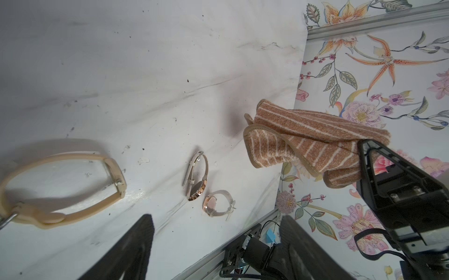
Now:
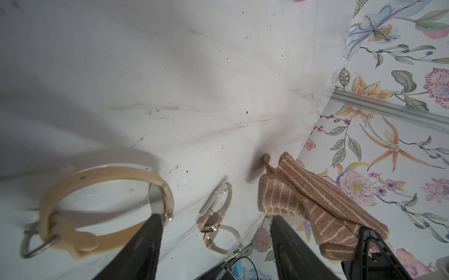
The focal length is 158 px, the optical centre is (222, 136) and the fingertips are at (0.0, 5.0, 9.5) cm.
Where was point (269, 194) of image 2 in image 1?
[257, 147]
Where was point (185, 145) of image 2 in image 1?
[125, 125]
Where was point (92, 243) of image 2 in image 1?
[57, 217]
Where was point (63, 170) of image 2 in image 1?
[7, 167]
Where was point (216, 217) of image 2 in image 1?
[200, 183]
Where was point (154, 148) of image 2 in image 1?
[92, 135]
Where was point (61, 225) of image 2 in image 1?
[22, 207]
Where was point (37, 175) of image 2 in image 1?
out of view
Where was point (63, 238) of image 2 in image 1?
[21, 213]
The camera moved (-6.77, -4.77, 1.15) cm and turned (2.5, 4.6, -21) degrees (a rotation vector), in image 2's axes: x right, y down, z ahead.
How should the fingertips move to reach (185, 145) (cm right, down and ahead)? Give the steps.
Match in image 1: (125, 125)
Lens distortion: small
With the camera's turn undone = (125, 125) rotated by (-2.5, -4.6, 21) degrees = (117, 93)
Shift in x = 117 − 185 = -68 px
Pixels from centre = 117 − 222 = -105 px
Depth = (focal length × move right − pixels from centre × move ahead) / shift = (158 × (-6.77) − (-105) × 1.15) / (-68) = (-1069.66 − (-120.75)) / (-68) = -948.91 / (-68) = 14.0 cm
Right of the camera = (x − centre x) × depth / focal length = (185 − 222) × 14.0 / 158 = -3.3 cm
Down from the camera = (y − centre y) × depth / focal length = (145 − 136) × 14.0 / 158 = 0.8 cm
Offset = (right, down, depth) − fingertips = (-3.3, 0.8, 14.0) − (0.0, 5.0, 9.5) = (-3.3, -4.2, 4.5) cm
Between the fingers? no
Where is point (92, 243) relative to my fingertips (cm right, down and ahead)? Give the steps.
Match in image 1: (57, 217)
Lens distortion: small
With the camera's turn undone = (57, 217) rotated by (-2.5, -4.6, 21) degrees = (3, 159)
Shift in x = 3 − 92 = -89 px
Pixels from centre = 3 − 222 = -219 px
Depth = (focal length × move right − pixels from centre × move ahead) / shift = (158 × (-6.77) − (-219) × 1.15) / (-89) = (-1069.66 − (-251.85)) / (-89) = -817.81 / (-89) = 9.2 cm
Right of the camera ≈ -7.6 cm
Down from the camera ≈ 5.9 cm
Offset = (right, down, depth) − fingertips = (-7.6, 5.9, 9.2) − (0.0, 5.0, 9.5) = (-7.6, 0.9, -0.3) cm
Between the fingers? no
